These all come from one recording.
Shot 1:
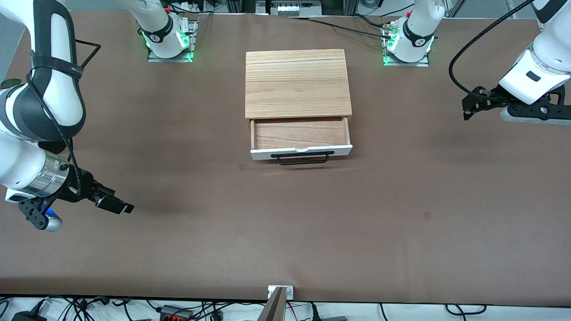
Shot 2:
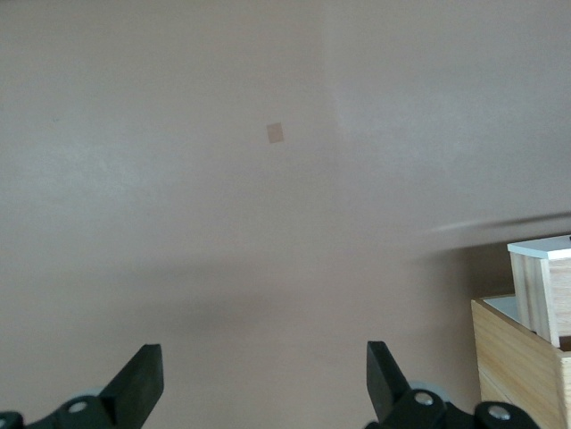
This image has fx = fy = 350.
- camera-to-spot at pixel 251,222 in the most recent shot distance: 574 mm
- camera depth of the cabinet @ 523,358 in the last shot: 426 mm
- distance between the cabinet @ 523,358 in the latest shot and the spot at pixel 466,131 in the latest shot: 331 mm
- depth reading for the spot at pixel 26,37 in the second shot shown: 578 mm
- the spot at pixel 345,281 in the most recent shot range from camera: 571 mm
